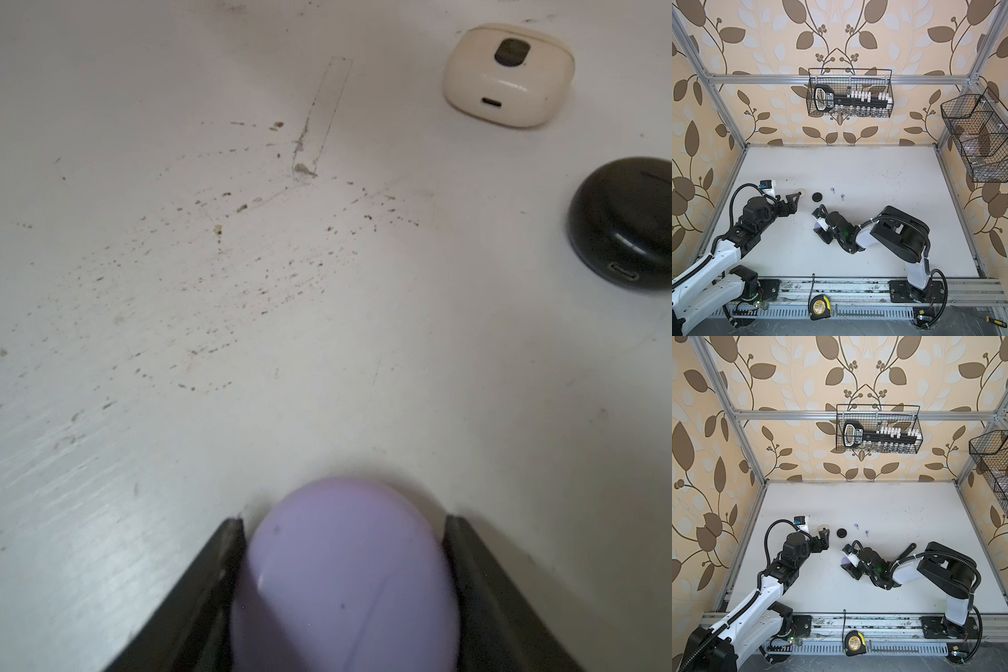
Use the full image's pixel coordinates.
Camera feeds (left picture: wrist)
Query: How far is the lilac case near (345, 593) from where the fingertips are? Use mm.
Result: 16 mm
